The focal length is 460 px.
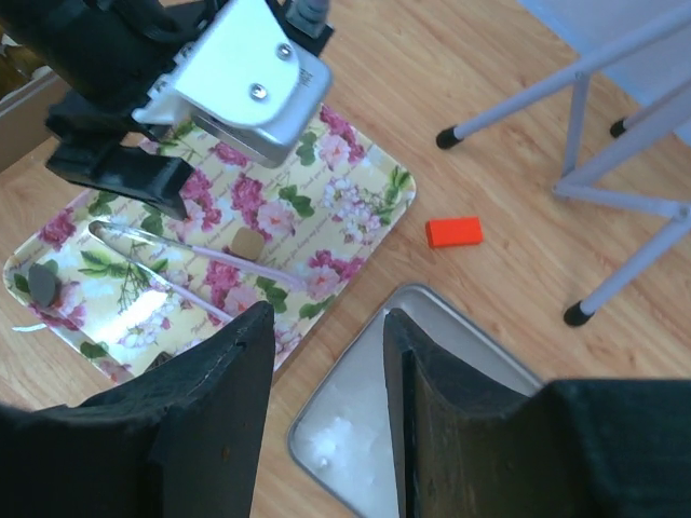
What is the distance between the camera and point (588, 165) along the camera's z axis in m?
0.405

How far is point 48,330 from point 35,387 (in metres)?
0.043

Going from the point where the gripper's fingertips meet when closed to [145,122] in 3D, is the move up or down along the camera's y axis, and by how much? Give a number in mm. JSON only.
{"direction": "up", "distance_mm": 74}

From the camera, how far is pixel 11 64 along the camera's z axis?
1.258 ft

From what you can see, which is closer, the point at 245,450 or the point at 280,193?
the point at 245,450

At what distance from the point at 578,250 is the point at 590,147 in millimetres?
125

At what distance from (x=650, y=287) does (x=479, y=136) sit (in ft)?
0.756

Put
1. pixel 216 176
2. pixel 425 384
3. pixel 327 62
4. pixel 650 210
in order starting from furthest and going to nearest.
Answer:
1. pixel 327 62
2. pixel 216 176
3. pixel 650 210
4. pixel 425 384

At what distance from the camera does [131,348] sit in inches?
14.21

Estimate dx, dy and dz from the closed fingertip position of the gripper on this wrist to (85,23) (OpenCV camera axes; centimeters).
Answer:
(-9.7, -11.0, 3.1)

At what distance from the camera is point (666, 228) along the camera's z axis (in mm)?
329

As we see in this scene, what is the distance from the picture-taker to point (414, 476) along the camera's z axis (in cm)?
7.9

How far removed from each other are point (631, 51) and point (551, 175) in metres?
0.193

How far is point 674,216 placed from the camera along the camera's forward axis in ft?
1.042

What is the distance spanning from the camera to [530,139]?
0.489m

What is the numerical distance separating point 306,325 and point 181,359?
0.938ft

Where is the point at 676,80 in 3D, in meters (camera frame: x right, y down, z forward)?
(0.357, -0.193, 0.493)

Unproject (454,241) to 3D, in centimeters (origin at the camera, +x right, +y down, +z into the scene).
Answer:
(10.0, -1.6, 42.7)

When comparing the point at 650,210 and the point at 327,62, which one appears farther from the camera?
the point at 327,62

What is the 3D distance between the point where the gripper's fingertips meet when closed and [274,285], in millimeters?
251

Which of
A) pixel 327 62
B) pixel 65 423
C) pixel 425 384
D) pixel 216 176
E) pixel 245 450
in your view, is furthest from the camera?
pixel 327 62

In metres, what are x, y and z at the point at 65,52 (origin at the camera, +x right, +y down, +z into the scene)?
(-0.113, -0.084, 0.186)

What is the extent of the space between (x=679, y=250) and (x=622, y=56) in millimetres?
279

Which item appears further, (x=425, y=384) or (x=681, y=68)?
(x=681, y=68)

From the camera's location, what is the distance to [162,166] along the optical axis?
205 mm

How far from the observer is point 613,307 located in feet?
1.479

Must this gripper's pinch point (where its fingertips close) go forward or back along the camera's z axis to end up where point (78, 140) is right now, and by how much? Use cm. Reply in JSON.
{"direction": "forward", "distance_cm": 8.7}
